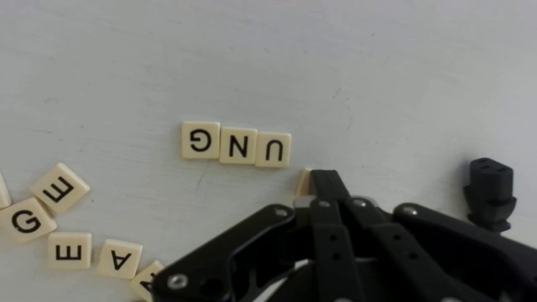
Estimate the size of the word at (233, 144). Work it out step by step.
Physical span: about 5.7 cm
Edge pixels: (181, 137), (290, 152)
Span in pixels = sqrt((290 - 181)^2 + (152 - 137)^2) = 110 px
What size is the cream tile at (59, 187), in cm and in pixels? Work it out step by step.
Physical span: about 2.0 cm
Edge pixels: (45, 203), (74, 173)
Span in pixels = sqrt((74 - 45)^2 + (203 - 173)^2) = 42 px
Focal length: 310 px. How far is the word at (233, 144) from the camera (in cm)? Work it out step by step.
Distance = focal length * physical span / span in pixels = 310 * 5.7 / 110 = 16.1 cm
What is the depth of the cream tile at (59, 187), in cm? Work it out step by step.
Distance = focal length * physical span / span in pixels = 310 * 2.0 / 42 = 14.8 cm
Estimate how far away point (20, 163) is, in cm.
14.4
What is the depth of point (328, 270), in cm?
8.2
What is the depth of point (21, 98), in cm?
13.9
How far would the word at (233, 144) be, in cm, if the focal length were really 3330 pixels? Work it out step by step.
Distance = focal length * physical span / span in pixels = 3330 * 5.7 / 110 = 172.6 cm
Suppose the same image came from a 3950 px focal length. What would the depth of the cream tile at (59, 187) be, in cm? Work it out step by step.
Distance = focal length * physical span / span in pixels = 3950 * 2.0 / 42 = 188.1 cm
